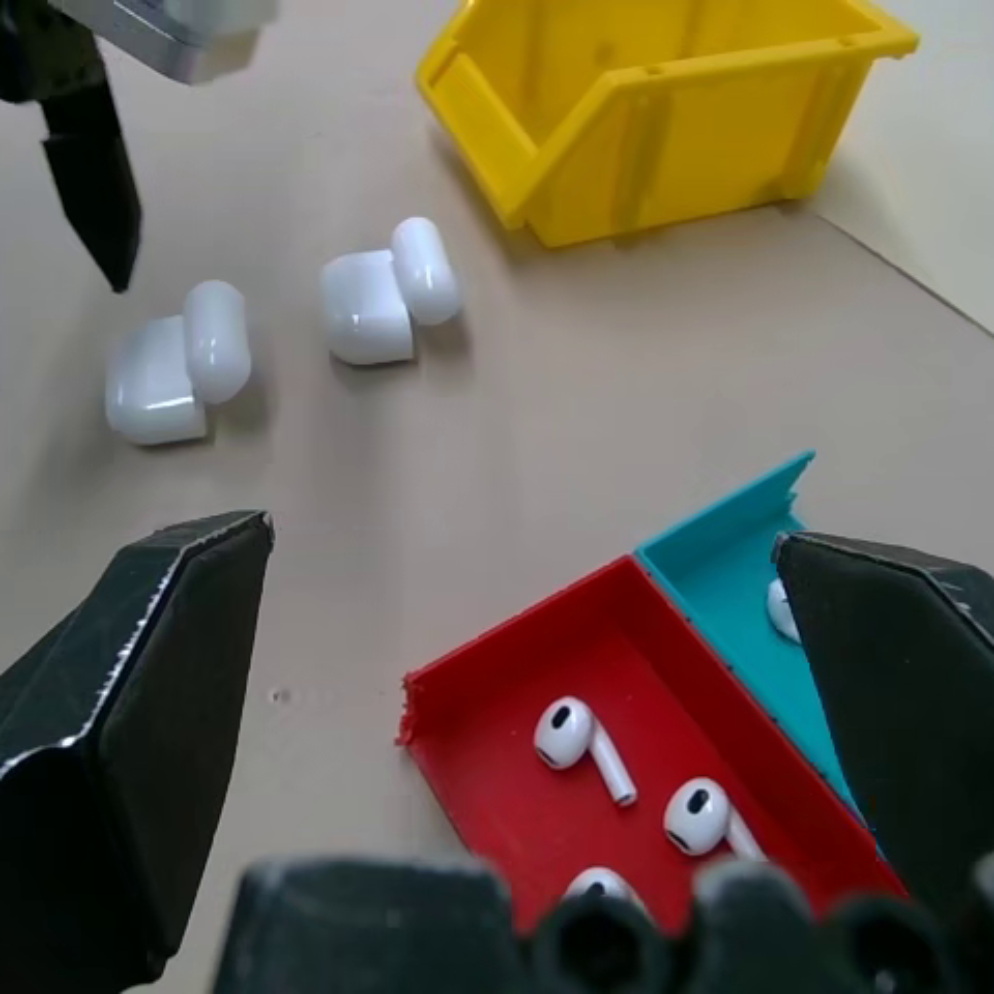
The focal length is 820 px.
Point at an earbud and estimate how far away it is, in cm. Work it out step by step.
Pixel: (568, 734)
Endpoints: (544, 712), (632, 800)
Apparent size = sqrt((632 - 544)^2 + (800 - 712)^2) = 124 px
Actual size ≈ 2.9 cm
Distance from the camera = focal length * actual size / apparent size = 820 * 2.9 / 124 = 19.2 cm
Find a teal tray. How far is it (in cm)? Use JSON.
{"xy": [711, 564], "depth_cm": 24.1}
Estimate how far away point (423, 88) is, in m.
0.360
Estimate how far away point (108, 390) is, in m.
0.269
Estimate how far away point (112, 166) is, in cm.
25.7
